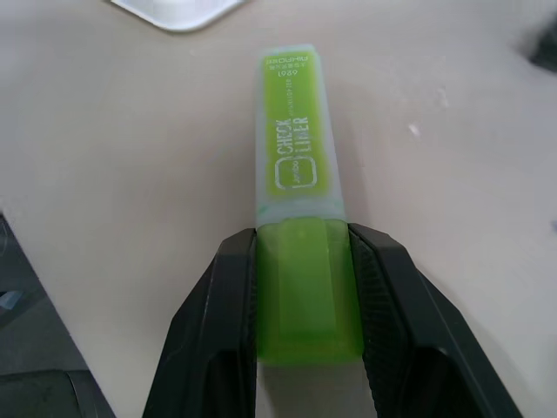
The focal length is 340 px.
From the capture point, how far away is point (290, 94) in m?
0.110

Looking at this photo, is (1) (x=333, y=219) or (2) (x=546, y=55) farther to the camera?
(2) (x=546, y=55)

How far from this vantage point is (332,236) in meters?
0.085

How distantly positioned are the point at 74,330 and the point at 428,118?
0.487 feet

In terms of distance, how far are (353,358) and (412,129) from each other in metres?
0.093

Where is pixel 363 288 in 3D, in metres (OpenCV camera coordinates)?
(0.020, 0.018, 0.077)

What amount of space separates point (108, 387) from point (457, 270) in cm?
10.9

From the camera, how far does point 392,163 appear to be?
0.409 feet

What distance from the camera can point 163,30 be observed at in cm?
18.8

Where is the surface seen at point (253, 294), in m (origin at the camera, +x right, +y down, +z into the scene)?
(-0.004, 0.018, 0.073)

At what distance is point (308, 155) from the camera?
0.097 metres

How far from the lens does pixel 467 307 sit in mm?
98

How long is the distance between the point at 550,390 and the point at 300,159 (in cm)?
8.7

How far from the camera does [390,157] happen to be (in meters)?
0.126

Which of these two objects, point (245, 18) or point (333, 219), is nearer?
point (333, 219)

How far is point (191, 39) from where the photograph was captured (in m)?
0.179
